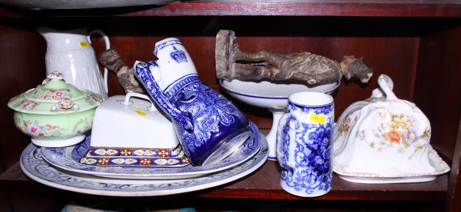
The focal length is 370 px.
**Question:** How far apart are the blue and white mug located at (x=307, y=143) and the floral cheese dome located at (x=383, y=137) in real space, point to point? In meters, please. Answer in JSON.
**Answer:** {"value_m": 0.159}

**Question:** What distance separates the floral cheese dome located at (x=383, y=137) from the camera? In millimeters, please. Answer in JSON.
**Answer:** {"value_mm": 673}

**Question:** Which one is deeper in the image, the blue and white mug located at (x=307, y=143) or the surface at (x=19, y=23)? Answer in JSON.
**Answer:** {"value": "surface at (x=19, y=23)"}

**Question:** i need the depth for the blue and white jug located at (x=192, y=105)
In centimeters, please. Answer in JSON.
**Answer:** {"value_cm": 66.5}

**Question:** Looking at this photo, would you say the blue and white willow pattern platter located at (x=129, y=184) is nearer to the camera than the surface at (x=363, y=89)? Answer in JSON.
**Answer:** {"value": true}

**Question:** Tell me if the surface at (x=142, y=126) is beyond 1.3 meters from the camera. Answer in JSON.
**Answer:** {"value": false}

